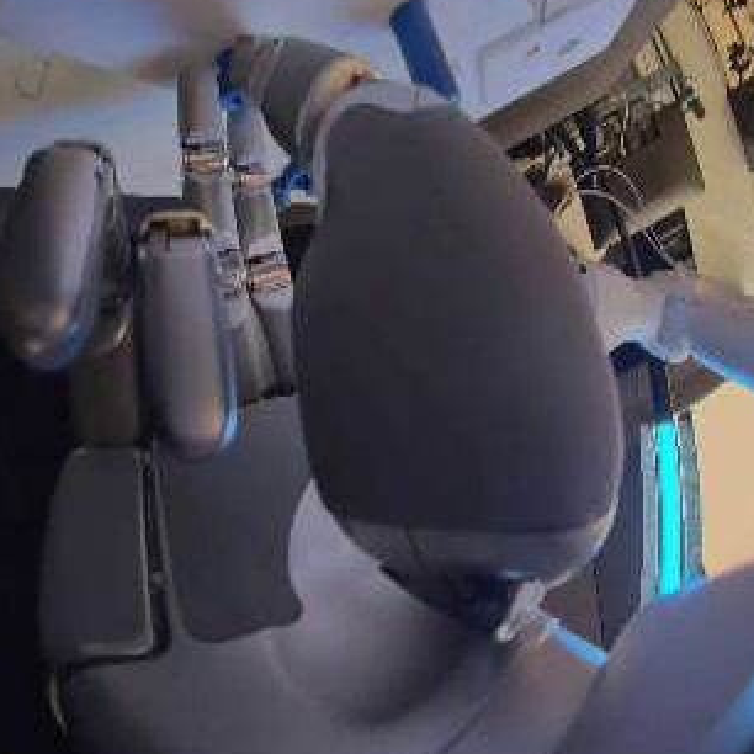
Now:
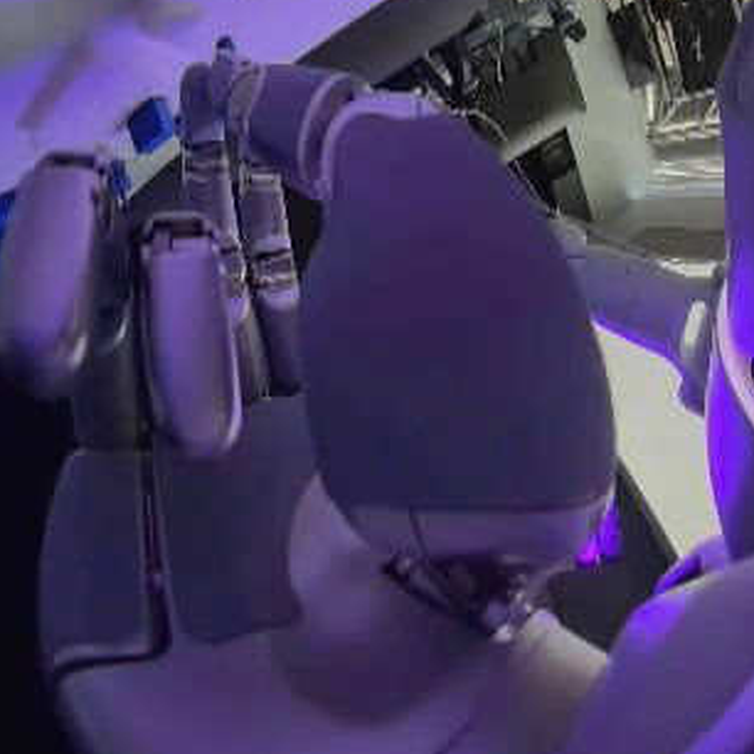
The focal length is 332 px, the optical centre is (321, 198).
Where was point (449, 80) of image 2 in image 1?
[582, 146]
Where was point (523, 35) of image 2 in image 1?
[646, 109]
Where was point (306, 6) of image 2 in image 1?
[536, 71]
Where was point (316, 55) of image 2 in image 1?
[516, 105]
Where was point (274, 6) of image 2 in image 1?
[526, 68]
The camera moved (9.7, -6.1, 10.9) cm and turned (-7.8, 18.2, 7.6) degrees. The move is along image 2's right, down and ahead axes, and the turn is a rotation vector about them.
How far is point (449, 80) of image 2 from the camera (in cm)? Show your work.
Match in image 1: (582, 146)
Lens distortion: too large to triangulate
Depth ≈ 67.6 cm
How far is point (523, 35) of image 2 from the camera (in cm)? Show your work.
Match in image 1: (646, 109)
Lens distortion: too large to triangulate
Depth ≈ 124.4 cm
